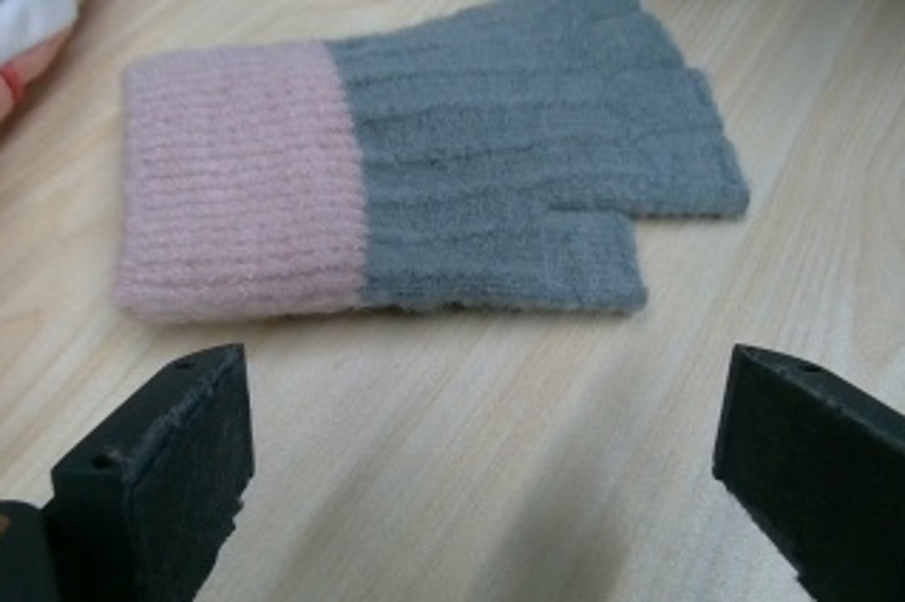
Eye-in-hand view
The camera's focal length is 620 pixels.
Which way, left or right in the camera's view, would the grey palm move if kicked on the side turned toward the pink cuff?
Right
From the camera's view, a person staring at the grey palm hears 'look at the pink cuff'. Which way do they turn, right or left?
Left
